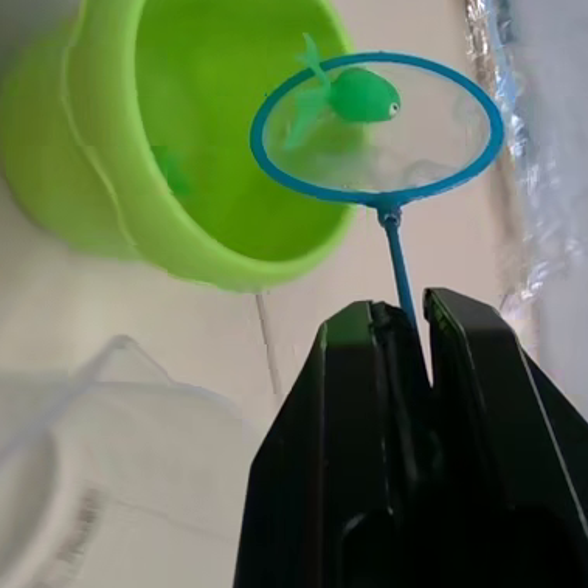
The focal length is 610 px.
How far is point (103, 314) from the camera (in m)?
0.260
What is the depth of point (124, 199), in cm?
17.8
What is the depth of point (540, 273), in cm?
60.4
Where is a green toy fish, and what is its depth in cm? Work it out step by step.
Position in the image: (357, 95)
Edge pixels: (300, 92), (398, 108)
Apparent span = √((398 − 300)² + (108 − 92)²) = 99 px
Physical span ≈ 3.1 cm
Distance = focal length × physical span ÷ apparent span = 610 × 3.1 ÷ 99 = 19.1 cm
